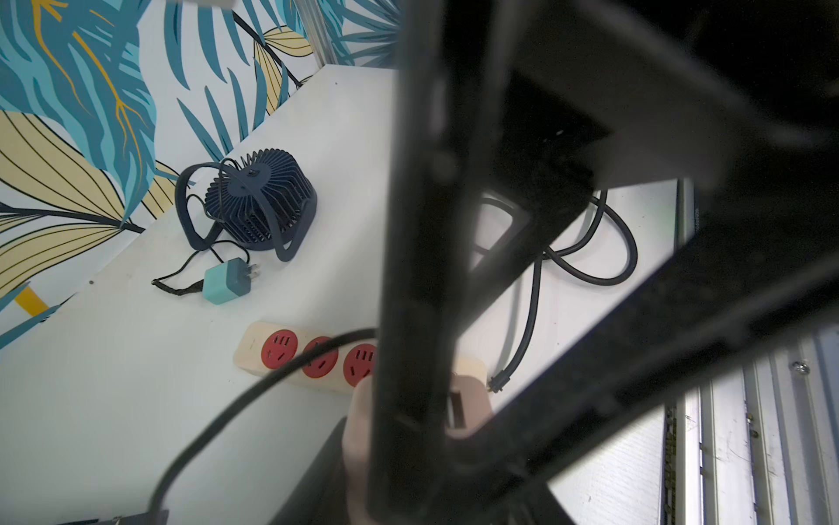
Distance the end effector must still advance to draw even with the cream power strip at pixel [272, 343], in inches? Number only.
6.5
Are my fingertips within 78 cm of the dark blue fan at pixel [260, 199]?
Yes.
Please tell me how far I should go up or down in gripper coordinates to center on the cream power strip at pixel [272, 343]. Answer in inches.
4.5 down
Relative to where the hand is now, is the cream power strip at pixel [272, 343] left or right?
left
